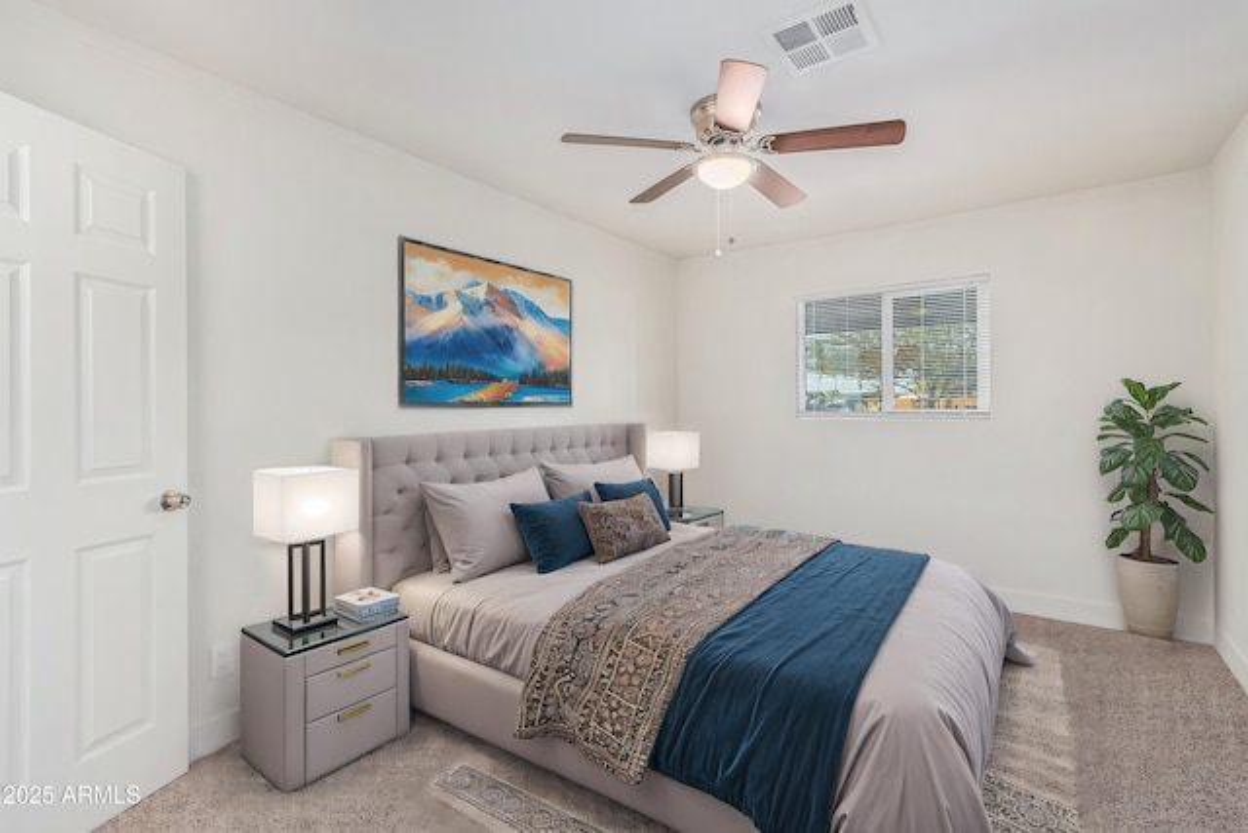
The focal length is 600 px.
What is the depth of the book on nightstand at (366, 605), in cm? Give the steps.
Edge pixels: (333, 607), (400, 602)
True span: about 27.7 cm
Span in pixels = sqrt((400 - 333)^2 + (607 - 602)^2) = 67 px
Distance = focal length * true span / span in pixels = 600 * 27.7 / 67 = 248.1 cm
